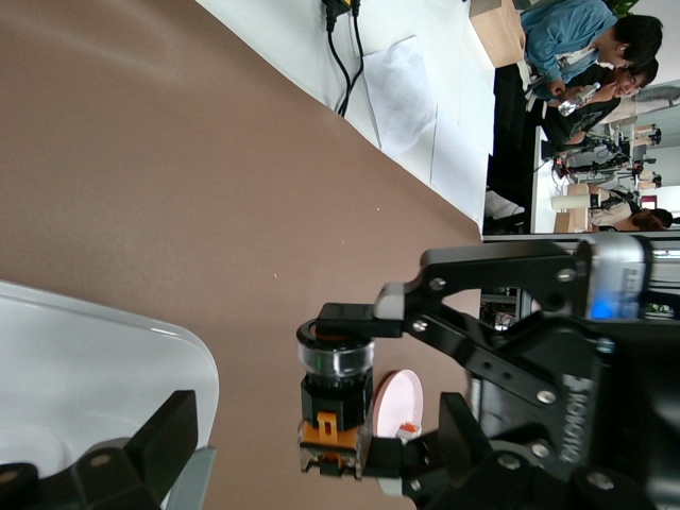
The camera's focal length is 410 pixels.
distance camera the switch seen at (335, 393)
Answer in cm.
19.4
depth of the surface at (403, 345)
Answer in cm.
87.6
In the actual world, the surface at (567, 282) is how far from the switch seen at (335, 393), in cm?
11.6
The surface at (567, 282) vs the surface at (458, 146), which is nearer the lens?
surface at (567, 282)
